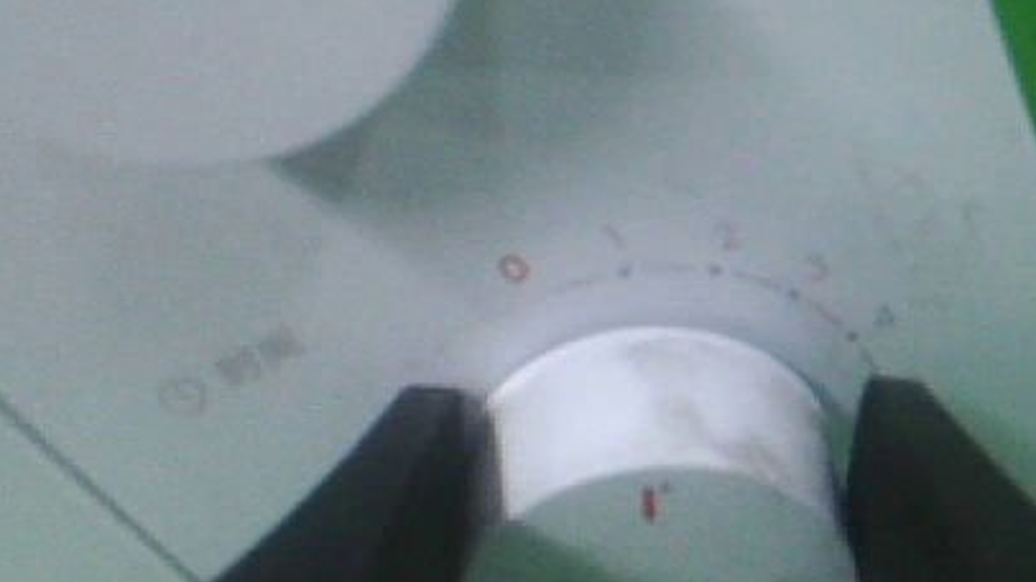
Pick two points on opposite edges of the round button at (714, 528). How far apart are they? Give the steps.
Actual size ≈ 3.0 cm
Endpoints: (486, 528), (838, 528)
Size in the image = 838 − 486 = 352 px
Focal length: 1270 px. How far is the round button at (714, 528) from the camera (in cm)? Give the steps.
Depth = focal length × actual size / size in the image = 1270 × 3.0 / 352 = 10.8 cm
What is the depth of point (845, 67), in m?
0.107
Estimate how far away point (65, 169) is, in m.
0.108
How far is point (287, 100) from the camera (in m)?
0.084
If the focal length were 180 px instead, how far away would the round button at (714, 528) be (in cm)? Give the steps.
Depth = focal length × actual size / size in the image = 180 × 3.0 / 352 = 1.5 cm
